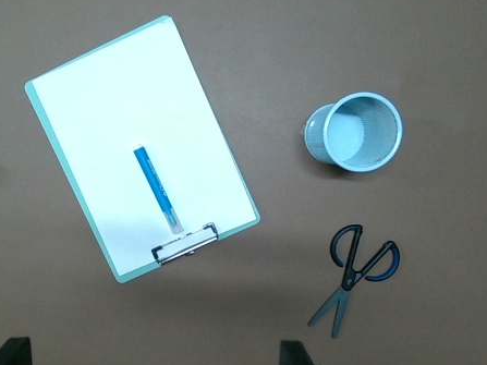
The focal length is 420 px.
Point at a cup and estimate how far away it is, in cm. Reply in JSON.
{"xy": [353, 133], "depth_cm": 56.3}
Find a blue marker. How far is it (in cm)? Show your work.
Position in the image: (139, 153)
Edges: (138, 148), (178, 233)
Apparent span = sqrt((178 - 138)^2 + (233 - 148)^2) = 94 px
Real span ≈ 12.8 cm
Depth = focal length * real span / apparent span = 420 * 12.8 / 94 = 57.2 cm
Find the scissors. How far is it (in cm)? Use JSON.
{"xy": [351, 277], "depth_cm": 58.4}
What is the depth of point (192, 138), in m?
0.576
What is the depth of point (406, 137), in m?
0.567
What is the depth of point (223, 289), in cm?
59.6
